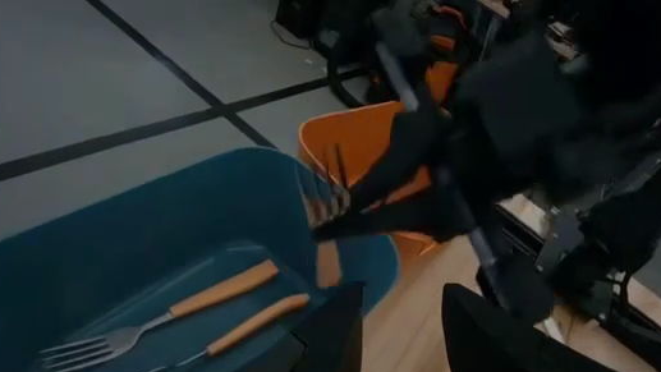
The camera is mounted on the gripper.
Question: What distance is the orange bin seen at <357, 128> from the camera at? A rough figure will do.
Answer: 20 inches

Question: How much further along its pointing direction must the tool tip go to reach the level of the blue bin seen at <78, 279>? A rough figure will do.
Answer: 6 inches

Question: How far away from the fingertips is the handle seen at <297, 301>? A rough figure will do.
Answer: 13 inches

Question: How big is the sideways gap from the hand to the blue bin seen at <78, 279>, and which way? A rough figure will do.
Answer: left: 9 inches

Question: Does the orange bin seen at <357, 128> lie on the left-hand or right-hand side of the gripper?
Answer: left

